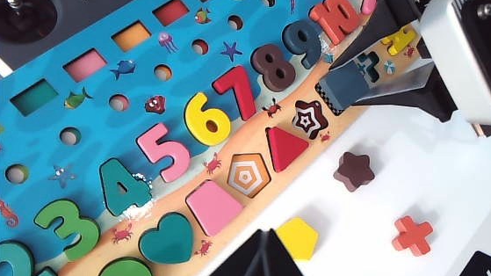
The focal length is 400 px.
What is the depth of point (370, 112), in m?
0.368
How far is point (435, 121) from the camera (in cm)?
38.7
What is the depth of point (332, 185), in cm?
33.9
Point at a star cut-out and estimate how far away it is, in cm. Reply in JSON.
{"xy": [355, 173], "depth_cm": 33.6}
